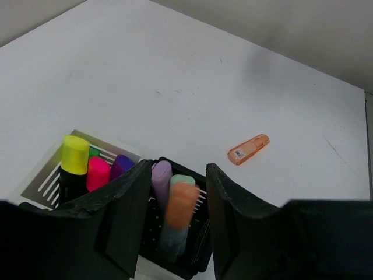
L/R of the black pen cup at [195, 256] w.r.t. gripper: Right
